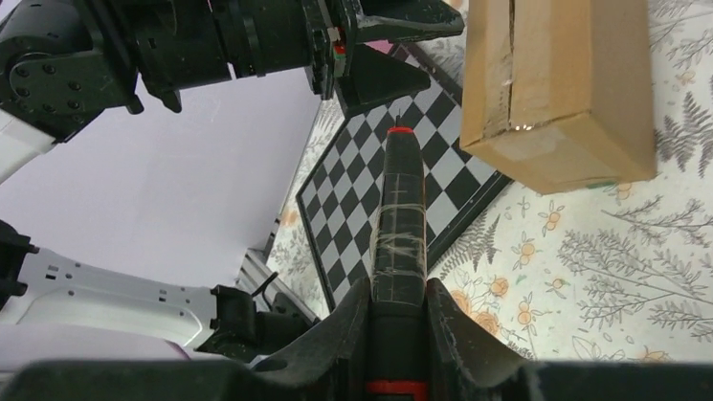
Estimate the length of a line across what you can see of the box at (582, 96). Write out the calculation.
Physical span ≈ 14.6 cm
Opposite edges: (463, 96), (652, 96)
Span in pixels = 652 - 463 = 189 px
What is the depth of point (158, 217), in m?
0.756
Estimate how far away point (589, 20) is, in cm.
24.2
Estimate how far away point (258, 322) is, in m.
0.577
